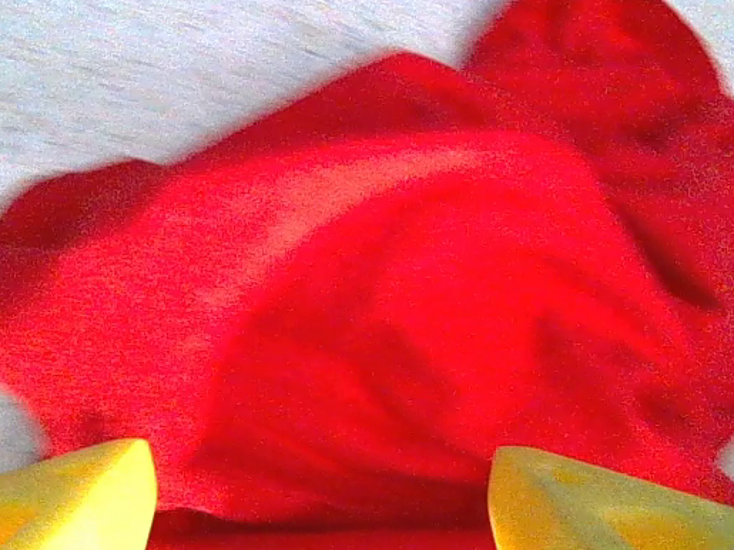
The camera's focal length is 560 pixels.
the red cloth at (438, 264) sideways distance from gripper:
Right: 1.4 inches
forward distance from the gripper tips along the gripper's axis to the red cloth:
3.3 inches
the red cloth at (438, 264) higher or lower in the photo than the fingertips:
Higher
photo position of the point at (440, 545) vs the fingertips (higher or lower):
Lower
